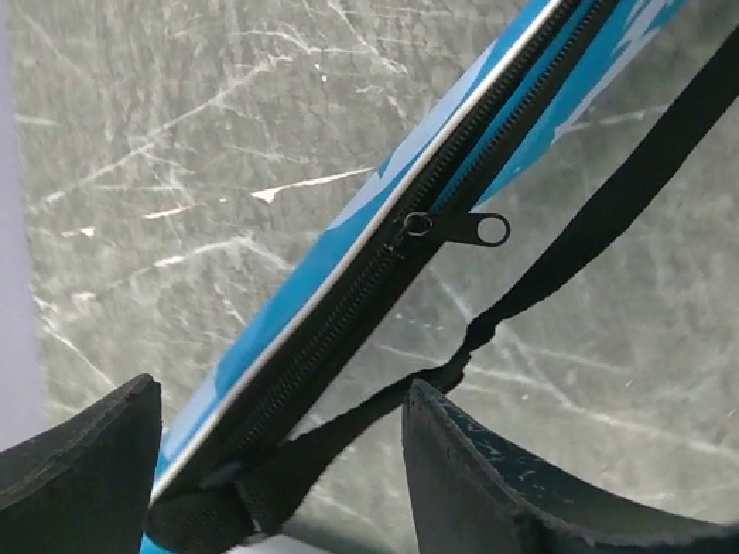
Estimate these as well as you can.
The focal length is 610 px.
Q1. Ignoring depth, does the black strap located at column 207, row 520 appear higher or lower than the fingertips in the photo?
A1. The black strap located at column 207, row 520 is lower in the photo.

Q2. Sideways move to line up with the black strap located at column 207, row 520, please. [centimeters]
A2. About 2.2 centimeters to the left, I think.

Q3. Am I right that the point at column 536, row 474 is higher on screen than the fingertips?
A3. No.

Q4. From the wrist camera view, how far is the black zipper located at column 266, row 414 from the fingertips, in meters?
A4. The gap is 0.023 meters.

